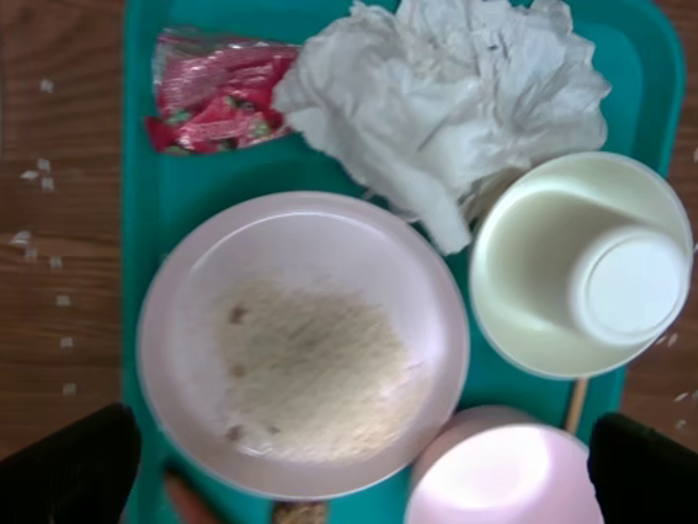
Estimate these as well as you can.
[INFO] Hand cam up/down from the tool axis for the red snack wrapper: up
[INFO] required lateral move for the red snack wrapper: left
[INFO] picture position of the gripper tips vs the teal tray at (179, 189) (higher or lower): lower
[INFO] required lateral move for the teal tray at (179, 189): left
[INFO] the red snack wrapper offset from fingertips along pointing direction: 0.176m
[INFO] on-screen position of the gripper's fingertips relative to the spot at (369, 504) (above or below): above
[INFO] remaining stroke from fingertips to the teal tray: 0.186m
